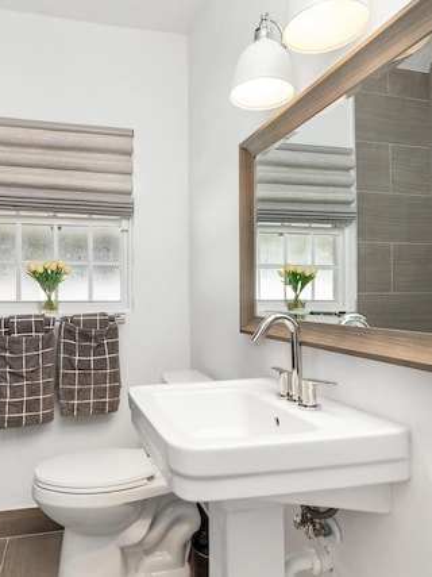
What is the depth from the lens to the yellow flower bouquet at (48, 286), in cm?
222.3
